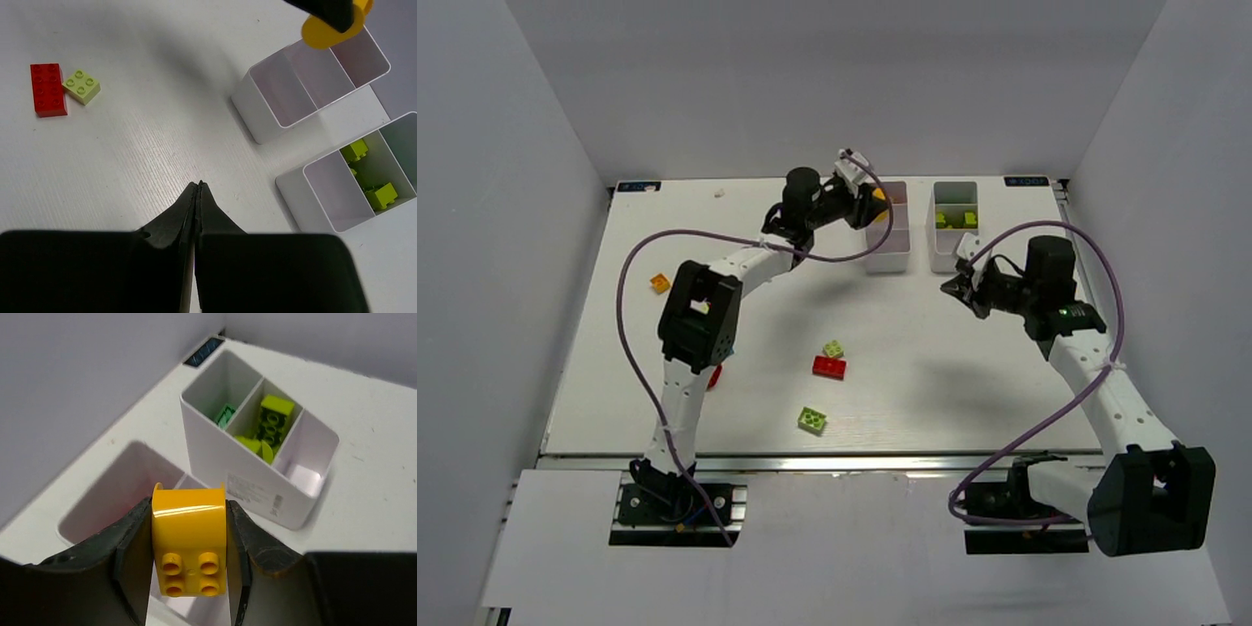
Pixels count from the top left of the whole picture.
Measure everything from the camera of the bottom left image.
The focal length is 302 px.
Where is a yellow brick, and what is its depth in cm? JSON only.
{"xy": [189, 528], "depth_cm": 12.7}
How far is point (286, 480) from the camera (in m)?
0.28
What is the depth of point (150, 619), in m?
0.28
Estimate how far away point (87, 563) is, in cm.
7.1
